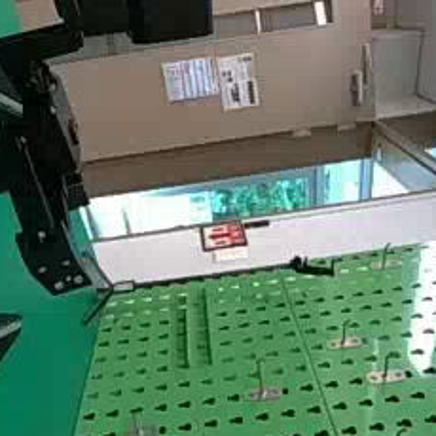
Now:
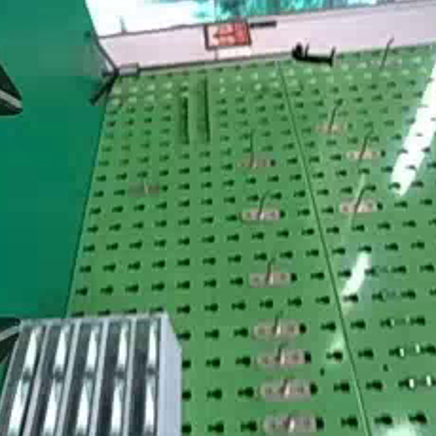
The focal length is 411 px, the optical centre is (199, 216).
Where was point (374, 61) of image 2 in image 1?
[374, 263]
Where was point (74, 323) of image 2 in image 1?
out of view
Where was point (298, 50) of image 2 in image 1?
[297, 261]
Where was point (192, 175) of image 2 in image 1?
[194, 411]
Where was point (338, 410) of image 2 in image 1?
out of view
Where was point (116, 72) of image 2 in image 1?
[111, 289]
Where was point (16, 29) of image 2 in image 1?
[2, 276]
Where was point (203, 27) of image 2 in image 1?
[199, 228]
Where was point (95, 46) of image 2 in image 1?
[91, 263]
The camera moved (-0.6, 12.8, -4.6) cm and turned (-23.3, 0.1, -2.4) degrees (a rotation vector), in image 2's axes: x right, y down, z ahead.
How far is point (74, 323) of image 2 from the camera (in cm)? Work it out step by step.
In image 1: out of view, so can't triangulate
Depth by eye ~ 58.2 cm
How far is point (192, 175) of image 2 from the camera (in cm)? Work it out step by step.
In image 1: (194, 411)
Lens distortion: small
Corrected for the turn = (194, 411) rotated by (23.3, -0.1, 2.4) degrees = (190, 231)
Shift in y = 231 - 175 = 56 px
Pixels from centre = 231 - 216 = 15 px
Depth = (focal length * move down - pixels from centre * move ahead) / shift = (411 * 12.8 - 15 * (-4.6)) / 56 = (5260.8 - (-69)) / 56 = 5329.8 / 56 = 95.2 cm
